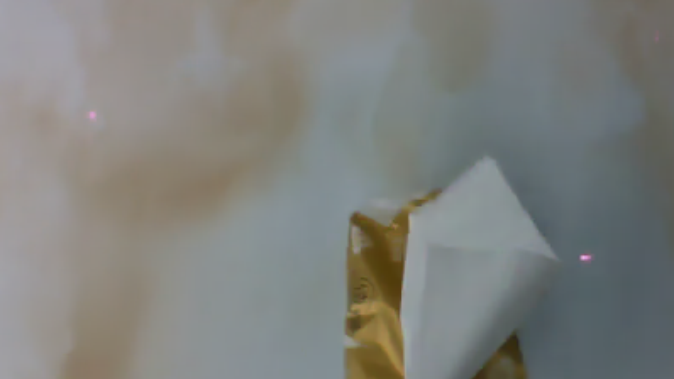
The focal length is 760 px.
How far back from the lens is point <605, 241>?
18.4 inches
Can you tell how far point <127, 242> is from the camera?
20.0 inches
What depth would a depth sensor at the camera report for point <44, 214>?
20.2 inches
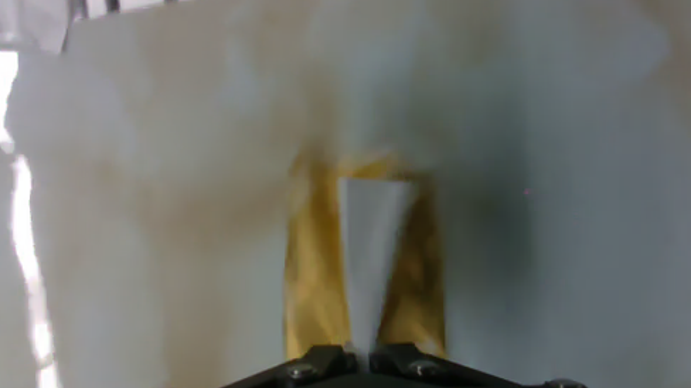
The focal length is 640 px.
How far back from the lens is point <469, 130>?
15.3 inches
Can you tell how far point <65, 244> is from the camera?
16.6 inches
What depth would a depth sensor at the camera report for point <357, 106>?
15.5 inches
